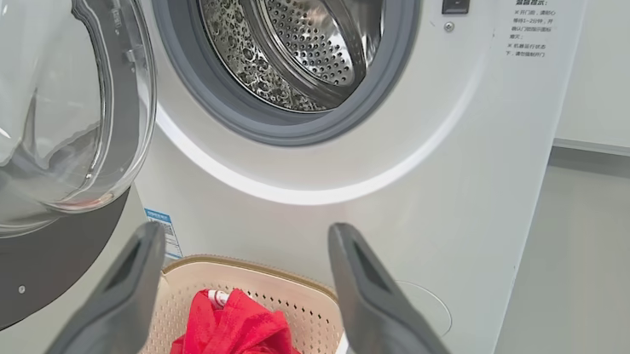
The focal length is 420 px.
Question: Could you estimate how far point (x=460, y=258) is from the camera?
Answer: That's 0.501 metres.

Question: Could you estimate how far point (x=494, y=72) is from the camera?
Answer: That's 0.392 metres.

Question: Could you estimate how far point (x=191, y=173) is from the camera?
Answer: That's 0.624 metres.

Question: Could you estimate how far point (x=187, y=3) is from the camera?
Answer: That's 0.514 metres.

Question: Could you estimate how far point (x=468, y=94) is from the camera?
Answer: That's 0.414 metres.

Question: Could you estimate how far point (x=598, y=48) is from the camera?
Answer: That's 0.912 metres.

